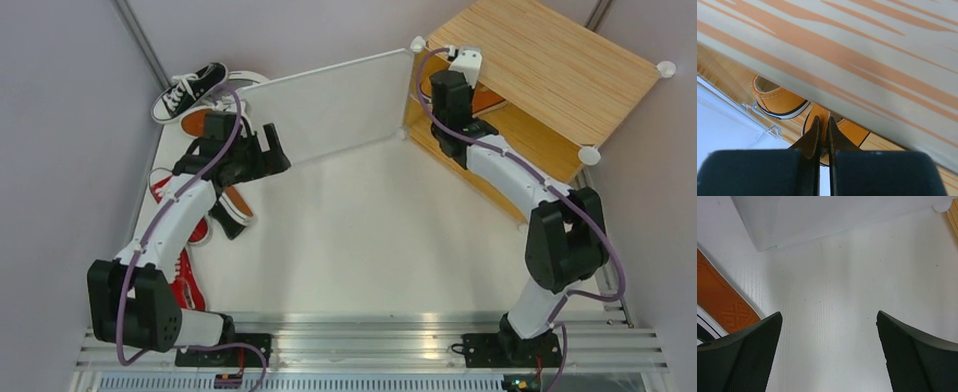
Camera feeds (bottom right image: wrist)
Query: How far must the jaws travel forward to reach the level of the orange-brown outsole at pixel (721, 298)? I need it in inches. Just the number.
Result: 2.1
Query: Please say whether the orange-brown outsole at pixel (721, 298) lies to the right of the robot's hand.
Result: No.
